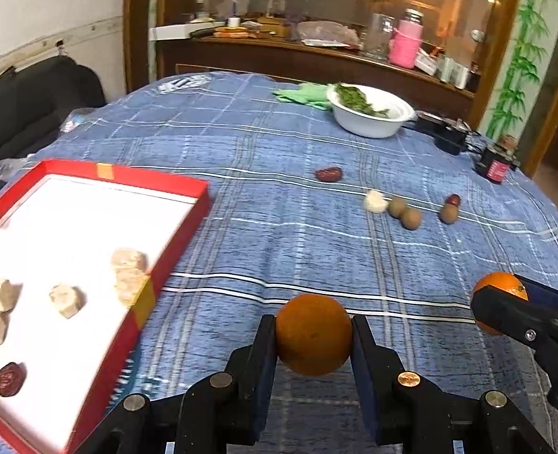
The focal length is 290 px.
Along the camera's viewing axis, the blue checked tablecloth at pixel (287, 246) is 245 millimeters out.
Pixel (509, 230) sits 299 millimeters from the camera.
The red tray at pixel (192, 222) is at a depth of 241 millimeters.
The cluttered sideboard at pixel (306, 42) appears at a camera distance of 777 millimeters.
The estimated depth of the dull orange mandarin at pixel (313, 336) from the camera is 101 millimeters.
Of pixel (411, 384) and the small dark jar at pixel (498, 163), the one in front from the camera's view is pixel (411, 384).
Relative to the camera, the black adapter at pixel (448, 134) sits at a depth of 434 millimeters.
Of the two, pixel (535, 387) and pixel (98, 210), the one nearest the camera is pixel (535, 387).
